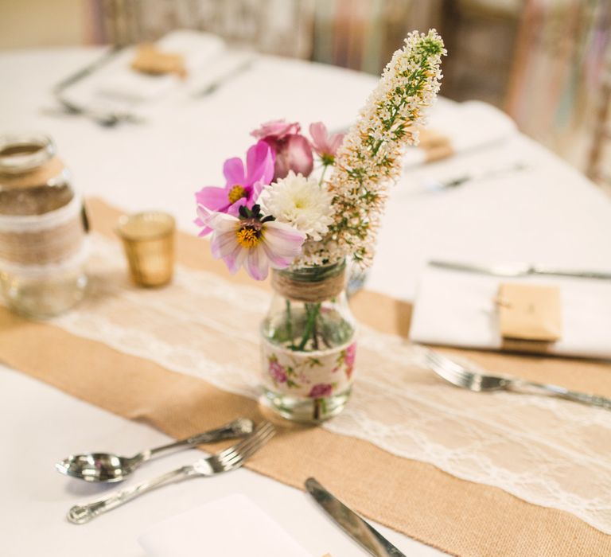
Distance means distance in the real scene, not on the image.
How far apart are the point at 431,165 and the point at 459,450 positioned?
0.81 meters

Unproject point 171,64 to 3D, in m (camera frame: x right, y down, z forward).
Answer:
(-0.35, -0.57, 1.78)

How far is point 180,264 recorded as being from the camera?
1207 mm

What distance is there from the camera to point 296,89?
181cm

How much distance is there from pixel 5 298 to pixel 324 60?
2.29m

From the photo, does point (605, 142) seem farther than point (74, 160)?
Yes

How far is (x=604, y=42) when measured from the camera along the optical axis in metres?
2.66

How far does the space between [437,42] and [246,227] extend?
257 mm

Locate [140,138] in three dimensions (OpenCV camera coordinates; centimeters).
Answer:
(-40, -34, 162)

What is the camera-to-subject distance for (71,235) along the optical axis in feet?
3.45

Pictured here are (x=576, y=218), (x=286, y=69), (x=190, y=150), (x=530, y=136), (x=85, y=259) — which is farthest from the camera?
(x=530, y=136)

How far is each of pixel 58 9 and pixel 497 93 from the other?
6.91 ft

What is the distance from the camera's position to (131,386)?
941 millimetres

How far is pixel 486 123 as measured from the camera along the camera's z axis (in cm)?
156

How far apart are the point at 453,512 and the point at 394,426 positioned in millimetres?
148

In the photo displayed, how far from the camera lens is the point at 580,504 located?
0.77m

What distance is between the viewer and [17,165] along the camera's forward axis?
97cm

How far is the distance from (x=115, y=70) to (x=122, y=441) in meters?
1.26

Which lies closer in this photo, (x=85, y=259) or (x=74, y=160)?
(x=85, y=259)

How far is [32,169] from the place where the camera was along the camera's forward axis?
985 millimetres

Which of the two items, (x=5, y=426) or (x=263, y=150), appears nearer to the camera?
(x=263, y=150)

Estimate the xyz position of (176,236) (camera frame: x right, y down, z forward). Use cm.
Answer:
(-25, -8, 128)

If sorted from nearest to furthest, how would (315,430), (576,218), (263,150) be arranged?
1. (263,150)
2. (315,430)
3. (576,218)
